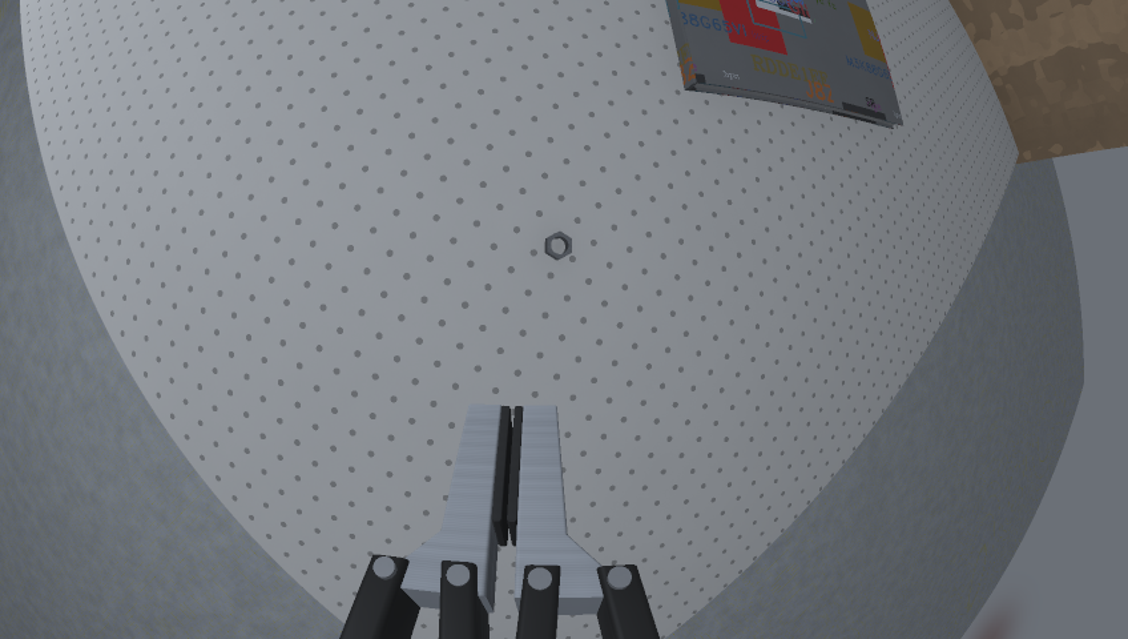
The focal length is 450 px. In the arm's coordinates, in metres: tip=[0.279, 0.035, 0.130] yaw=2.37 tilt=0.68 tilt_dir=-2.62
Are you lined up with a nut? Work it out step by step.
Nut: pixel (564, 238)
Going straight down, the gripper lands at: (494, 383)
Error right in the image ~ 0.027 m
Error up in the image ~ 0.057 m
Image right, in the arm's axes = (cos(yaw), sin(yaw)) = (cos(2.37), sin(2.37)) = (-0.717, 0.697)
Image up, in the arm's axes = (-sin(yaw), cos(yaw)) = (-0.697, -0.717)
Move = error right * image right + error up * image up = 0.027 * (-0.717, 0.697) + 0.057 * (-0.697, -0.717) = (-0.059, -0.022) m
Target = tip + move = (0.279, 0.035) + (-0.059, -0.022) = (0.220, 0.013) m
Distance to move = sqrt((-0.059)**2 + (-0.022)**2) = 0.063 m
Lined up (within 0.02 m)? 0.063 >= 0.02, so no
